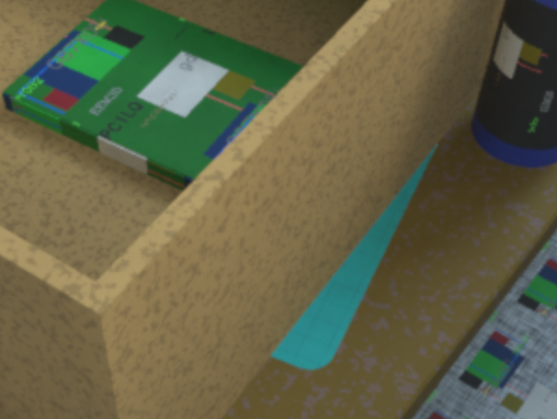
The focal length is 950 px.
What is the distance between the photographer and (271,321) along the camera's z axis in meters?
0.471

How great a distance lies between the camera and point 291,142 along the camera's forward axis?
0.387 meters

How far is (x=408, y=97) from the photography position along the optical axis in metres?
0.506

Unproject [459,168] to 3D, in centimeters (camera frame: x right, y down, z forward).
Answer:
(11.0, -2.4, 59.4)

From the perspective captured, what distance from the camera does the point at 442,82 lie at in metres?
0.552

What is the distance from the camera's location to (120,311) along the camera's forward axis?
31.7 cm

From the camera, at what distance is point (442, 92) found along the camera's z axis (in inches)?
22.10

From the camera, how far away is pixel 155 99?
0.601 m

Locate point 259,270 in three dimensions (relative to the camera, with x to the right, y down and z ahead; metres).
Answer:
(-0.008, 0.027, 0.423)

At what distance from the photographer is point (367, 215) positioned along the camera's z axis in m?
0.540

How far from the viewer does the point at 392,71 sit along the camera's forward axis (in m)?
0.462
